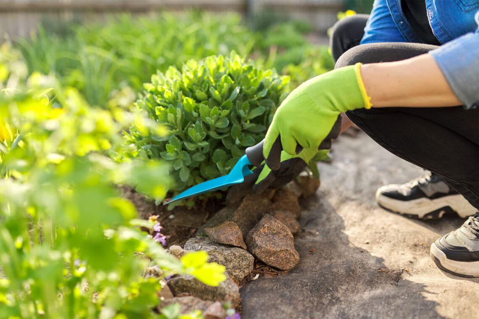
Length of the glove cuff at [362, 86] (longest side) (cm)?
About 6.5 centimeters.
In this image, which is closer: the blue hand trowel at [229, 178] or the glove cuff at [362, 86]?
The glove cuff.
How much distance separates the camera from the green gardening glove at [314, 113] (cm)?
About 92.0 centimeters.
